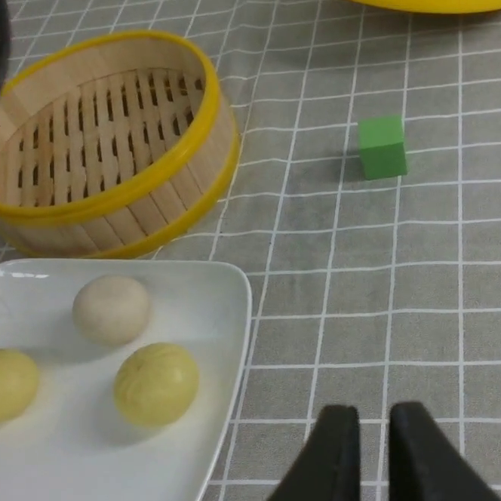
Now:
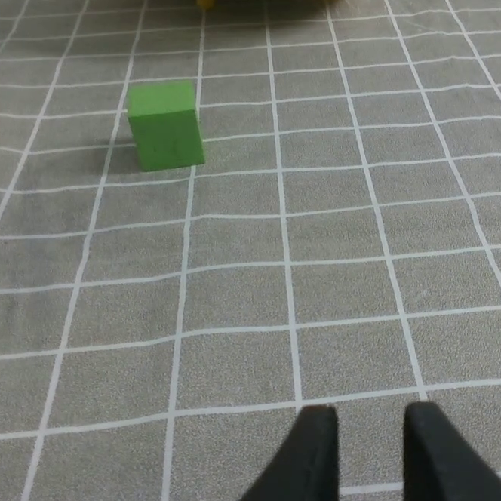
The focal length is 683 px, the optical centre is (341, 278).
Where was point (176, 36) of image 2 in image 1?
[387, 44]
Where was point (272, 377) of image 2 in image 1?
[446, 345]
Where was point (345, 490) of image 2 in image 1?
[484, 419]
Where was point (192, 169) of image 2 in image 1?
[399, 179]
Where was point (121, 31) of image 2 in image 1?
[346, 40]
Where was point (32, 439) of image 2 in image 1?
[312, 369]
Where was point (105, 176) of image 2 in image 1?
[341, 184]
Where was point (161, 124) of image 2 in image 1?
[379, 152]
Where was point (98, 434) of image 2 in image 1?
[347, 370]
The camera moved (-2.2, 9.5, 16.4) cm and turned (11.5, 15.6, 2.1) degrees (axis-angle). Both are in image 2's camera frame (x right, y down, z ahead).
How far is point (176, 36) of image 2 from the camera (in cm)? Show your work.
Same point in image 1: (387, 44)
Lens distortion: small
Without the rotation = (387, 44) rotated by (-11.5, -15.6, -2.1) degrees = (195, 189)
Parallax in y = 189 - 36 = 153 px
Pixels from centre = 189 - 278 = -89 px
Depth = (focal length * move down - pixels from centre * move ahead) / parallax = (683 * 9.5 - (-89) * 16.4) / 153 = (6488.5 - (-1459.6)) / 153 = 7948.1 / 153 = 51.9 cm
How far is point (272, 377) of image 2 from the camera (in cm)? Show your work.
Same point in image 1: (446, 345)
Lens distortion: small
Without the rotation = (446, 345) rotated by (-11.5, -15.6, -2.1) degrees = (264, 488)
Parallax in y = 488 - 377 = 111 px
Pixels from centre = 488 - 278 = 210 px
Depth = (focal length * move down - pixels from centre * move ahead) / parallax = (683 * 9.5 - 210 * 16.4) / 111 = (6488.5 - 3444) / 111 = 3044.5 / 111 = 27.4 cm
